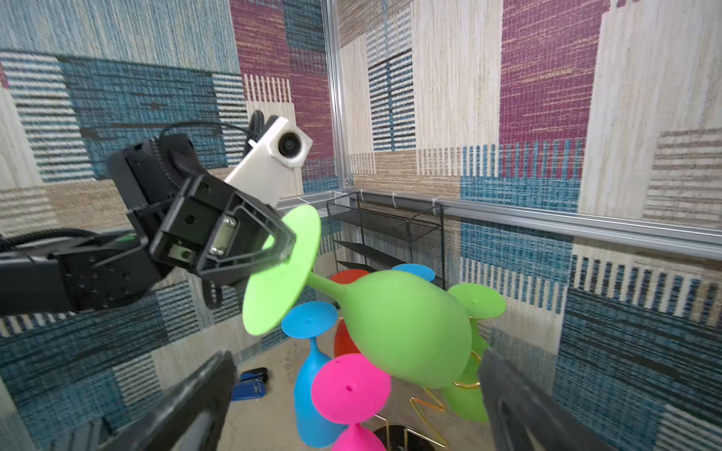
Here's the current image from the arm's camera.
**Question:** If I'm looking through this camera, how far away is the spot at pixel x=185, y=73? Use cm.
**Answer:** Roughly 58.9 centimetres from the viewpoint.

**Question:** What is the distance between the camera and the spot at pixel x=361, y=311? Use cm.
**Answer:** Somewhere near 17.6 centimetres.

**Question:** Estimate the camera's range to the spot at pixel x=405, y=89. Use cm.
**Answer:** It's about 63.9 centimetres away.

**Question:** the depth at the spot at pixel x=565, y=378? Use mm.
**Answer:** It's roughly 511 millimetres from the lens.

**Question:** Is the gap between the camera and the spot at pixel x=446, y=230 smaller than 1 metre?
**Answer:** yes

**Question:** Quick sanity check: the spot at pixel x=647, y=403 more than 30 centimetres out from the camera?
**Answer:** yes

